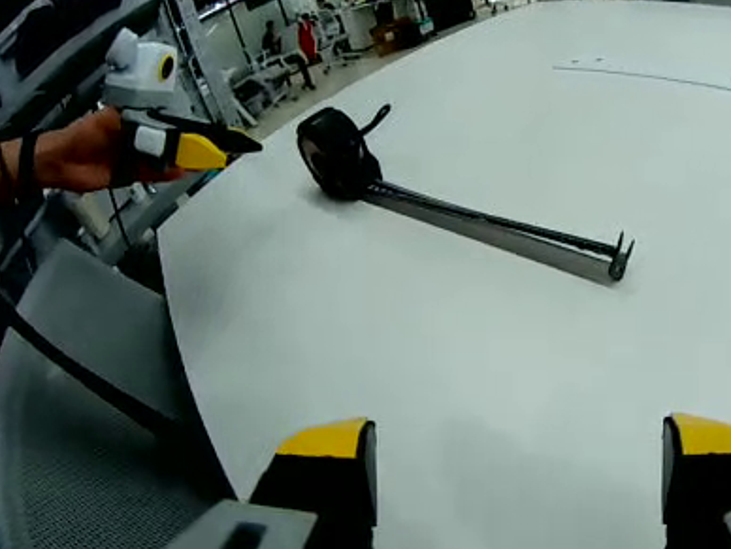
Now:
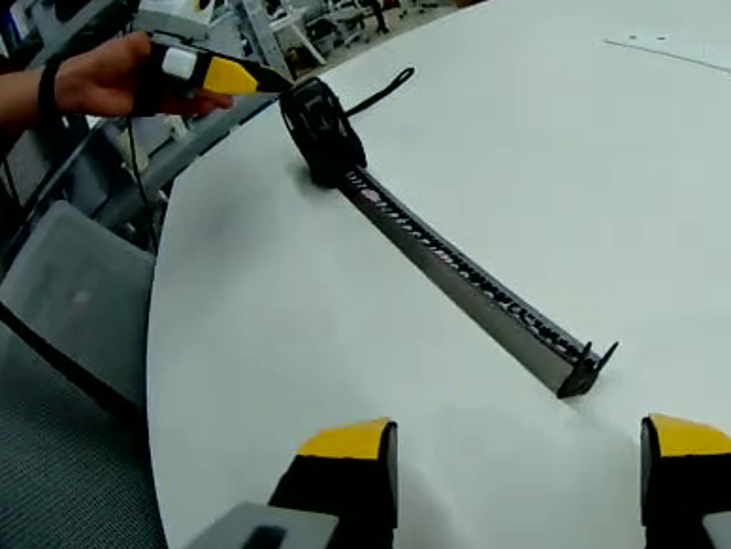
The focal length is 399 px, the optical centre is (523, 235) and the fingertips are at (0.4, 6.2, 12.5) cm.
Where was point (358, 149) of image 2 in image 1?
[375, 166]
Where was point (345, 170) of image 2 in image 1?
[367, 184]
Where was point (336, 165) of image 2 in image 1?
[356, 180]
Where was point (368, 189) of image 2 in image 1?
[394, 197]
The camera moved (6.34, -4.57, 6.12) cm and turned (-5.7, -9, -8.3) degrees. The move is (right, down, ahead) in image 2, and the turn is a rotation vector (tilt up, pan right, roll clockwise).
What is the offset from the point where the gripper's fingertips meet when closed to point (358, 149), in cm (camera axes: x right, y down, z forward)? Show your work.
Match in image 1: (375, 166)
Lens distortion: noticeable, but triangulation still works here
Without the rotation = (375, 166) rotated by (5.7, 9, 8.3) degrees = (454, 112)
Parallax in x = 454 − 358 = 96 px
Pixels from centre = 454 − 523 = -69 px
Depth = (focal length × move right − pixels from centre × move ahead) ÷ parallax = (399 × 6.34 − (-69) × 6.12) ÷ 96 = (2529.66 − (-422.28)) ÷ 96 = 2951.94 ÷ 96 = 30.7 cm
Right of the camera ≈ -13.7 cm
Down from the camera ≈ -7.1 cm
Offset = (right, down, depth) − fingertips = (-13.7, -7.1, 30.7) − (0.4, 6.2, 12.5) = (-14.1, -13.3, 18.2) cm
Between the fingers? no
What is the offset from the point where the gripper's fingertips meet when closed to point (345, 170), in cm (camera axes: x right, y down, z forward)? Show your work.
Match in image 1: (367, 184)
Lens distortion: noticeable, but triangulation still works here
Without the rotation = (367, 184) rotated by (5.7, 9, 8.3) degrees = (445, 129)
Parallax in x = 445 − 345 = 100 px
Pixels from centre = 445 − 523 = -78 px
Depth = (focal length × move right − pixels from centre × move ahead) ÷ parallax = (399 × 6.34 − (-78) × 6.12) ÷ 100 = (2529.66 − (-477.36)) ÷ 100 = 3007.02 ÷ 100 = 30.1 cm
Right of the camera ≈ -14.6 cm
Down from the camera ≈ -5.3 cm
Offset = (right, down, depth) − fingertips = (-14.6, -5.3, 30.1) − (0.4, 6.2, 12.5) = (-15.0, -11.5, 17.6) cm
Between the fingers? no
